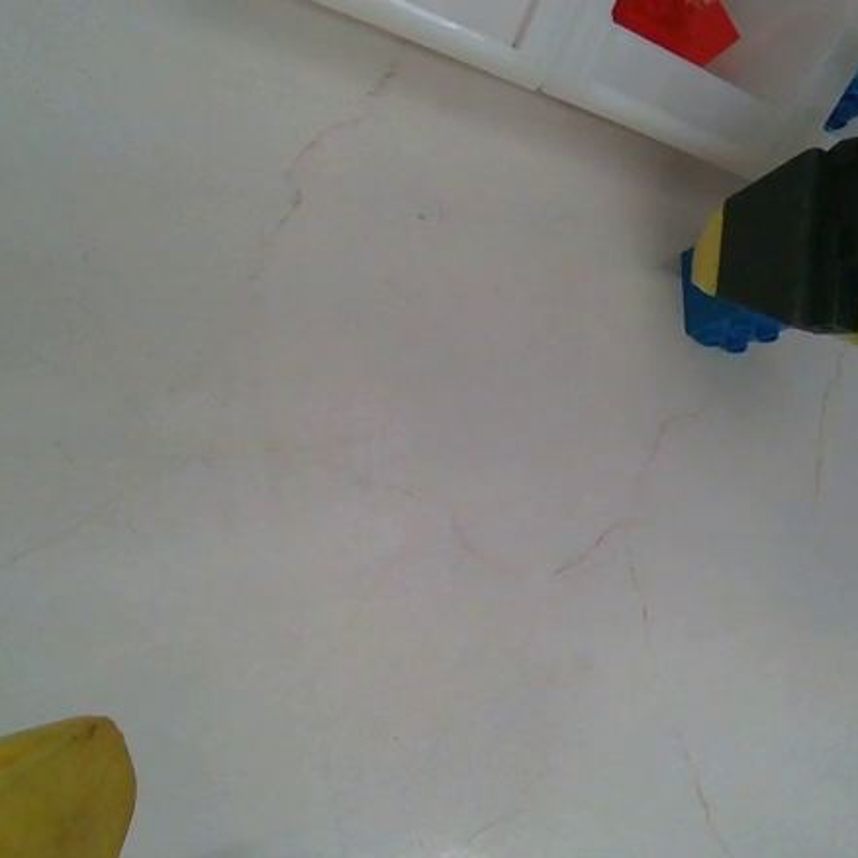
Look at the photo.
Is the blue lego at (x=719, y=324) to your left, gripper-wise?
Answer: Nope
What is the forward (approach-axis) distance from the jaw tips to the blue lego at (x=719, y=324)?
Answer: 9.4 in
